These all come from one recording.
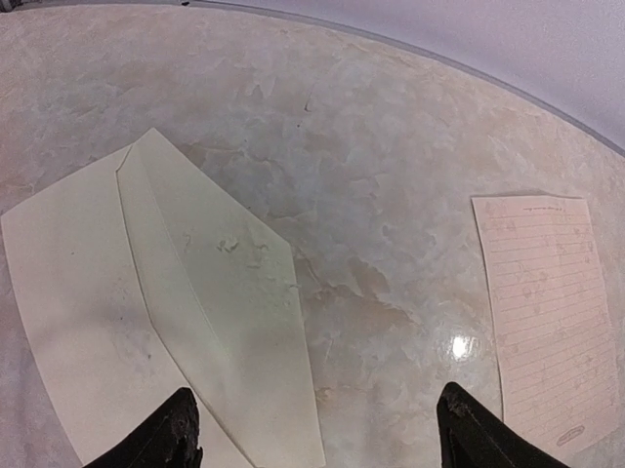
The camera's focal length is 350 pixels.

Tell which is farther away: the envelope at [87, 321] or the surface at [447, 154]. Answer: The surface at [447, 154] lies farther out.
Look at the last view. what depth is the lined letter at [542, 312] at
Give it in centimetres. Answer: Looks like 20.5 cm.
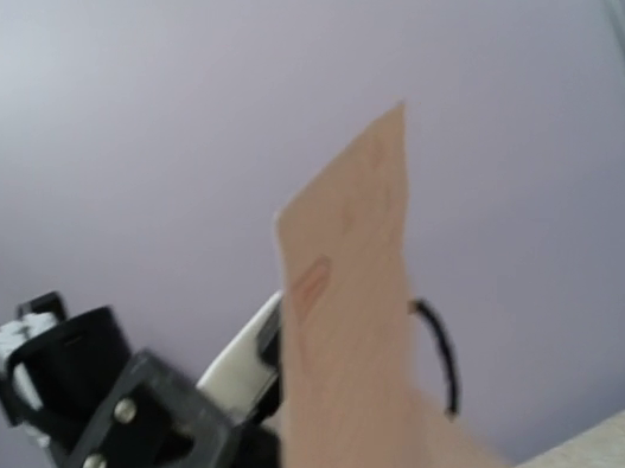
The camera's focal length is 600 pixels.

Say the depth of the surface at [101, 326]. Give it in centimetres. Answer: I'd estimate 28.8 cm.
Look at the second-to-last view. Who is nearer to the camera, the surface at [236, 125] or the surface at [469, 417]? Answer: The surface at [469, 417], by the look of it.
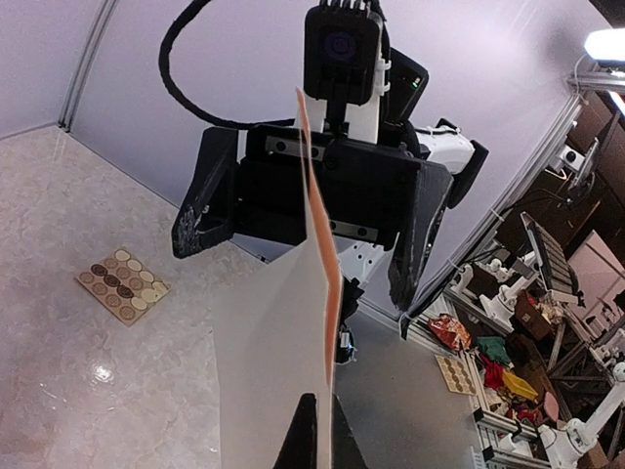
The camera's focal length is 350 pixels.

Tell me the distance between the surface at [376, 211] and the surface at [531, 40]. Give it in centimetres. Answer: approx 67.6 cm
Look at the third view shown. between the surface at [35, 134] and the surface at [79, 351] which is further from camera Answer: The surface at [35, 134] is the more distant one.
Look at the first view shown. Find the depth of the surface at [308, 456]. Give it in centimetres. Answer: Depth: 15.8 cm.
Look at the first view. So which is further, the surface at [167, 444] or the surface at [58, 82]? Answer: The surface at [58, 82] is more distant.
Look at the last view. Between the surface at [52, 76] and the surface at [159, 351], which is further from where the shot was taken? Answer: The more distant is the surface at [52, 76].
